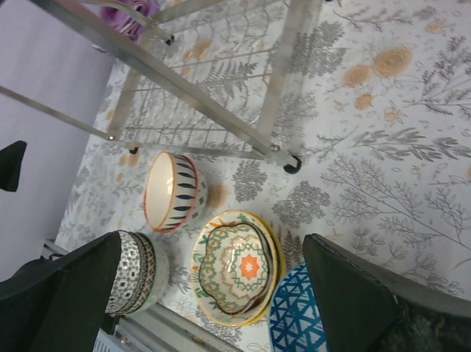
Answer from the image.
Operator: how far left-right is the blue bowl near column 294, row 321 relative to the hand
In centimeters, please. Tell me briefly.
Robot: Maybe 7.3 centimeters to the right.
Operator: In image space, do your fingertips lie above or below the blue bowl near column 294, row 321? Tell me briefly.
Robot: In the image, the fingertips are above the blue bowl near column 294, row 321.
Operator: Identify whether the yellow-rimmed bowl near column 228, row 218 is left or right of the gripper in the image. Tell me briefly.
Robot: Right, that's it.
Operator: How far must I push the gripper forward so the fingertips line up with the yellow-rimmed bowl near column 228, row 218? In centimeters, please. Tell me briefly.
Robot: About 11.1 centimeters, forward only.
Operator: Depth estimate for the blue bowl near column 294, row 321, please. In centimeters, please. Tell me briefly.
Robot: Estimated at 27.6 centimeters.
